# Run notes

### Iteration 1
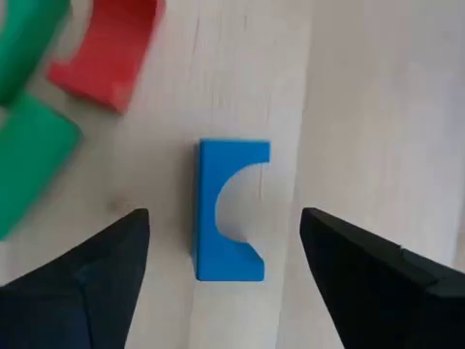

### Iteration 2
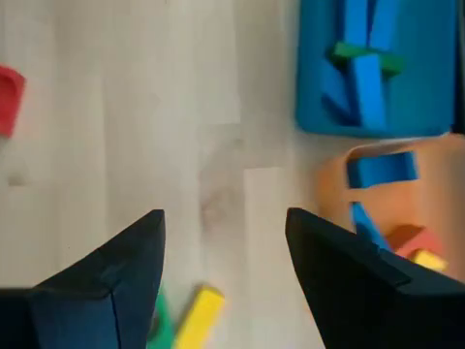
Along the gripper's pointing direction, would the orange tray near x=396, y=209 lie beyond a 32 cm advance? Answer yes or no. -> no
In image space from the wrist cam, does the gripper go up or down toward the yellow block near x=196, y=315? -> down
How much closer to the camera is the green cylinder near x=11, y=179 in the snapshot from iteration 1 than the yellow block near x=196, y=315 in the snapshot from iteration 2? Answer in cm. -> 17.3 cm
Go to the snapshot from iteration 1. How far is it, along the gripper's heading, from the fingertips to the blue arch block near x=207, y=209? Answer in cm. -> 2.1 cm
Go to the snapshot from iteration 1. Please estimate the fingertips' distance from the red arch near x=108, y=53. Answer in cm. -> 8.8 cm
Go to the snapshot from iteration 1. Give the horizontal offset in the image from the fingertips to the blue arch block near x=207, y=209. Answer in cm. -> left by 0.4 cm
